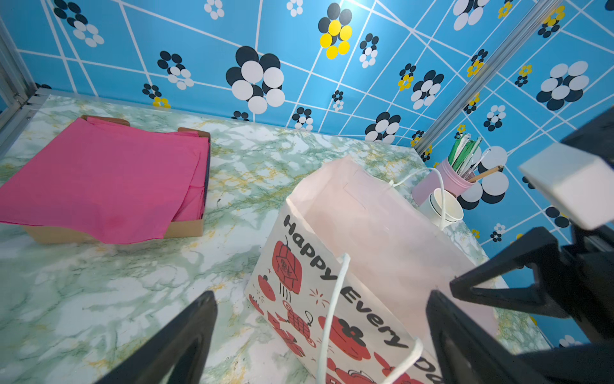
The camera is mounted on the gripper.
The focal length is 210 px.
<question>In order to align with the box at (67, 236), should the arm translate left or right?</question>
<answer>left</answer>
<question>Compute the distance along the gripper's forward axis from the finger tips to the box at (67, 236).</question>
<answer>approximately 18.2 cm</answer>
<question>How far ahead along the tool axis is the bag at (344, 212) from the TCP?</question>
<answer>approximately 18.3 cm</answer>
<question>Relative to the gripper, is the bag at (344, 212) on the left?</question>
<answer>no</answer>
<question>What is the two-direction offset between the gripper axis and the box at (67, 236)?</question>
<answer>left: 35.8 cm, down: 12.0 cm</answer>
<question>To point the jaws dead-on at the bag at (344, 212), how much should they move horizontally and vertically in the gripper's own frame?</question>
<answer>right: 3.6 cm, down: 8.5 cm</answer>
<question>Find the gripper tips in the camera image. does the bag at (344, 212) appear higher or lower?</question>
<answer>higher</answer>
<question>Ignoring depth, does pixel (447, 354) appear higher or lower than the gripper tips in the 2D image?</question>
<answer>lower</answer>
